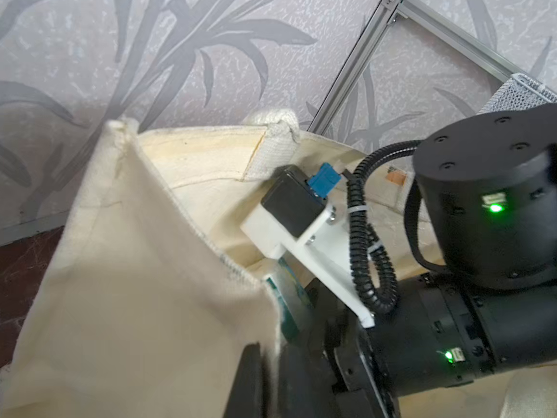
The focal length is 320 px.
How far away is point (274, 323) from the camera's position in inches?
3.61

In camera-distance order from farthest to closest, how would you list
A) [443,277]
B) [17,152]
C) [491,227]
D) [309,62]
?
[309,62] > [17,152] > [443,277] > [491,227]

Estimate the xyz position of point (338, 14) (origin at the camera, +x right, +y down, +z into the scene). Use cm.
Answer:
(11.2, -33.6, 57.1)

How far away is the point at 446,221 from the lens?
0.148 metres

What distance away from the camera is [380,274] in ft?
0.622

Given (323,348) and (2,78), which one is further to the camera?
(2,78)

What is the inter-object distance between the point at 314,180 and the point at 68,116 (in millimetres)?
326

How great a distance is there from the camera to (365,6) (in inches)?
23.82

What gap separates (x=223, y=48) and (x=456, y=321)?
423mm

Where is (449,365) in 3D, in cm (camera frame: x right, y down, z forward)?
(8.9, 7.5, 17.5)

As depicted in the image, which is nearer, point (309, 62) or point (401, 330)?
point (401, 330)

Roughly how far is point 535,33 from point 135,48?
0.619 meters

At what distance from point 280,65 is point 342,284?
0.478 meters

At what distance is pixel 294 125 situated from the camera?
0.181 meters

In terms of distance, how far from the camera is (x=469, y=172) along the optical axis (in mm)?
134

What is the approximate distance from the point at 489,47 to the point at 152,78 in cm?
57.1

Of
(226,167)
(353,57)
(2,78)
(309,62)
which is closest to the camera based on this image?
(226,167)

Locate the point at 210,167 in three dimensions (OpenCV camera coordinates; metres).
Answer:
(-0.033, -0.019, 0.156)

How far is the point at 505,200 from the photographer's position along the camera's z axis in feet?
0.427

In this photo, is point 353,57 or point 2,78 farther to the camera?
point 353,57

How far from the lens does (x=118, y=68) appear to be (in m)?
0.364

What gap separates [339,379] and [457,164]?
115 mm

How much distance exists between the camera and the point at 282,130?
0.178 metres
